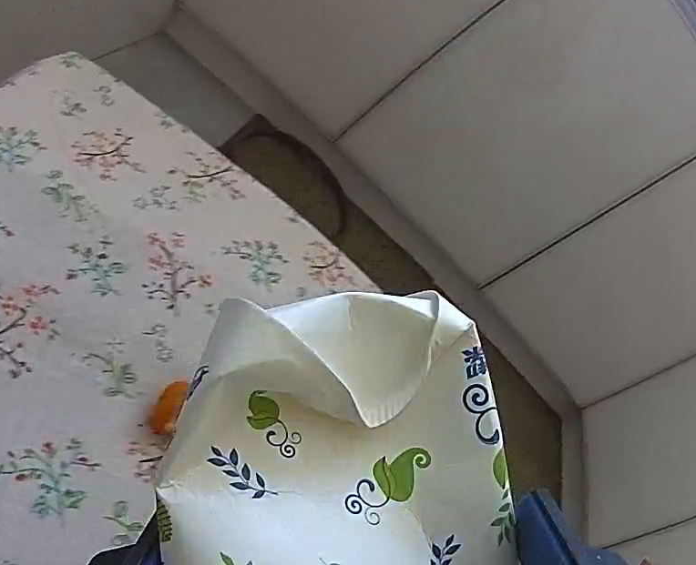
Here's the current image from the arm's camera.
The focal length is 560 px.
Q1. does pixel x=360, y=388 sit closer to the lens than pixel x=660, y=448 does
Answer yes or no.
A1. Yes

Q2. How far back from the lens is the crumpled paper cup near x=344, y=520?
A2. About 9.6 centimetres

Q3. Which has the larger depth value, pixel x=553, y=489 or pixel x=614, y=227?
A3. Pixel x=553, y=489

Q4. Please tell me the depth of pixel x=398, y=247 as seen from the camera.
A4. About 111.6 centimetres

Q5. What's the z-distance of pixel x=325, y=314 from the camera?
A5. About 11.5 centimetres

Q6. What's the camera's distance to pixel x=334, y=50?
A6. About 89.6 centimetres

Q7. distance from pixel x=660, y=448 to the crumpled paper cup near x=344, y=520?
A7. About 107.2 centimetres

